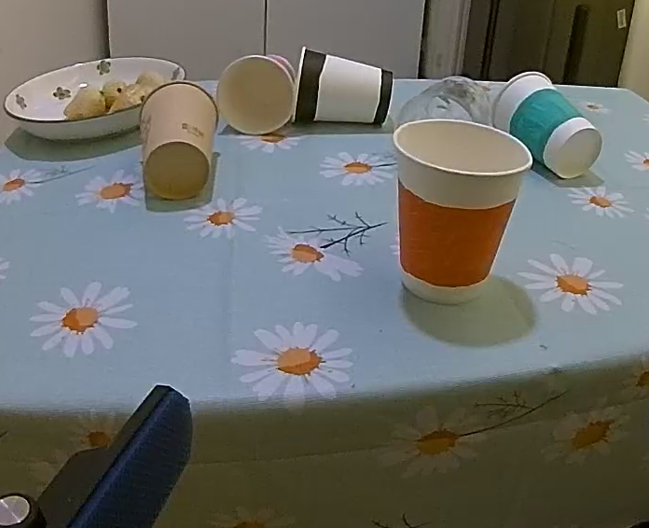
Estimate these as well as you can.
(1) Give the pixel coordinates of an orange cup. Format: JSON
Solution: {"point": [458, 212]}
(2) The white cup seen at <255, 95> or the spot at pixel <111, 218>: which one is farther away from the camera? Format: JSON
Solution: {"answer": "white cup seen at <255, 95>"}
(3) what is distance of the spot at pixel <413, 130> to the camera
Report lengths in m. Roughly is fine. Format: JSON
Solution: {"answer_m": 0.32}
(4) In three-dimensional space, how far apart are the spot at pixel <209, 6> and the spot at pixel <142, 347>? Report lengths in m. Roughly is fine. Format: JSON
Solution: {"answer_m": 1.58}
